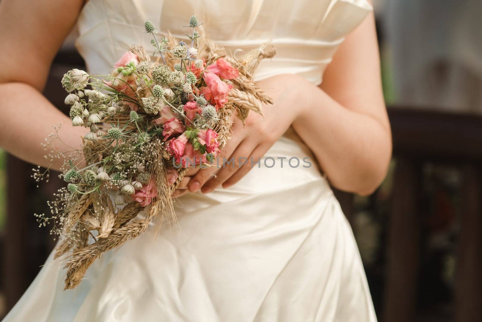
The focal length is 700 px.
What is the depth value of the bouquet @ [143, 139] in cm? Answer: I'd say 82.6 cm.
